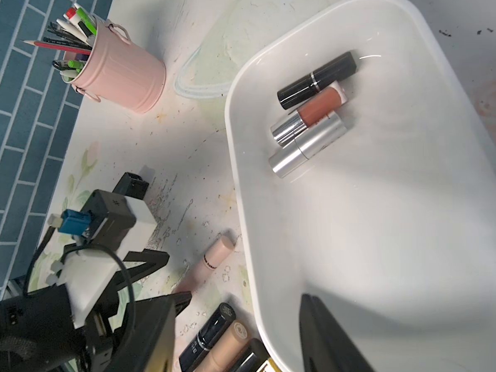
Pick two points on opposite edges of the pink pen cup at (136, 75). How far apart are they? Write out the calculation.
True size ≈ 11.3 cm
Endpoints: (90, 55), (163, 87)
Size in the image = √((163 - 90)² + (87 - 55)²) = 80 px
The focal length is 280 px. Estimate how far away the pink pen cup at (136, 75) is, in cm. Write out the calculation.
Distance from the camera = focal length × true size / size in the image = 280 × 11.3 / 80 = 39.5 cm
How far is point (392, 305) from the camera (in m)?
0.210
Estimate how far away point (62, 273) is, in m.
0.206
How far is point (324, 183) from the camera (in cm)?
26.2
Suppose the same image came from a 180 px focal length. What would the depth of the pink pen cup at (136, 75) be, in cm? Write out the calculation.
Distance from the camera = focal length × true size / size in the image = 180 × 11.3 / 80 = 25.4 cm
